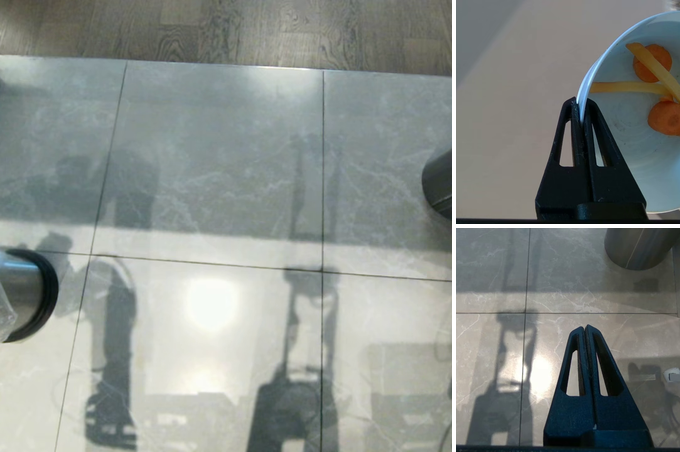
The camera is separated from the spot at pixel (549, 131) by 26 centimetres.
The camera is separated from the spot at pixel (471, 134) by 24 centimetres.
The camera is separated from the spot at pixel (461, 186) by 25 centimetres.
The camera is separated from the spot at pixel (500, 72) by 23 centimetres.
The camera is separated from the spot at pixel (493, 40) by 22 centimetres.
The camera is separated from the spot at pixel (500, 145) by 25 centimetres.
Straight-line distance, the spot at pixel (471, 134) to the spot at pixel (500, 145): 4 centimetres.
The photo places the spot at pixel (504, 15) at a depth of 22 centimetres.
